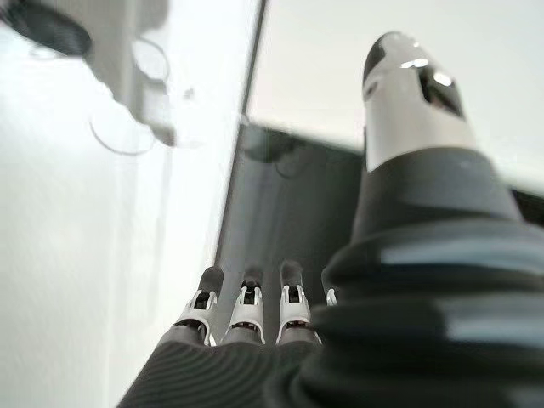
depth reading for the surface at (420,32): 0.257 m.
